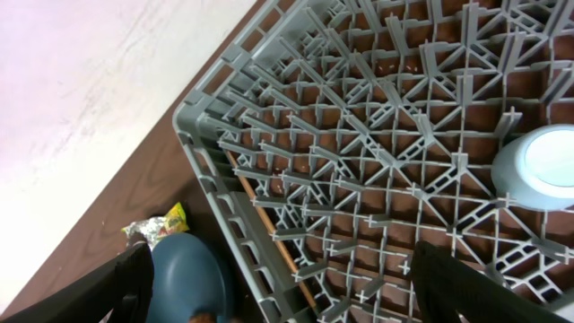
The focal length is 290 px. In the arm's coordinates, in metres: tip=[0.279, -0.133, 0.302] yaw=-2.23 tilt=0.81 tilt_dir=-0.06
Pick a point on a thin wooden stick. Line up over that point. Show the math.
Thin wooden stick: at (262, 212)
Spot straight below the gripper: (413, 234)
Offset right in the image ≈ -0.209 m
Offset up in the image ≈ 0.029 m
Image right, in the arm's axes = (cos(yaw), sin(yaw)) = (cos(-2.23), sin(-2.23)) = (-0.612, -0.790)
Image up, in the arm's axes = (-sin(yaw), cos(yaw)) = (0.790, -0.612)
Move = offset right · image right + offset up · image up = -0.209 · (-0.612, -0.790) + 0.029 · (0.790, -0.612) = (0.151, 0.147) m
Target = tip + move = (0.279, -0.133) + (0.151, 0.147) = (0.430, 0.014) m
Length of the move = √(0.151² + 0.147²) = 0.211 m
Already lined up (within 0.02 m)? 0.211 ≥ 0.02, so no
